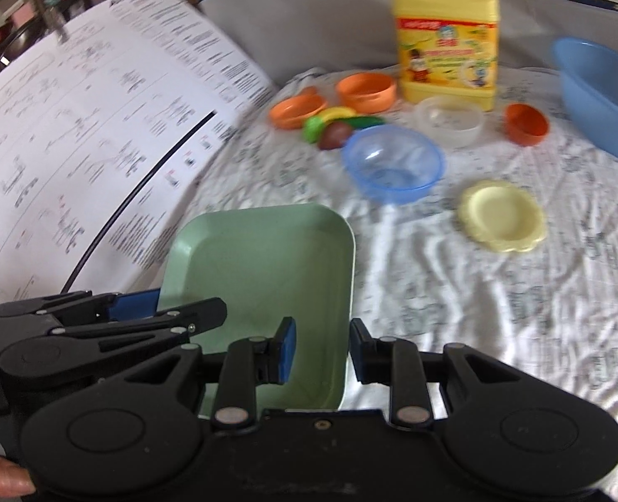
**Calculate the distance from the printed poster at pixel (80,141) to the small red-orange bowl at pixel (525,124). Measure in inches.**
26.3

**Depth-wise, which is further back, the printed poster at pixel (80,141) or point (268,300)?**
printed poster at pixel (80,141)

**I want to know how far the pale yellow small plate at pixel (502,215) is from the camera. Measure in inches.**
10.8

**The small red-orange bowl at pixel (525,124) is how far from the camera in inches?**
12.5

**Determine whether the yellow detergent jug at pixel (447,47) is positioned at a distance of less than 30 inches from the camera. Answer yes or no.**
yes

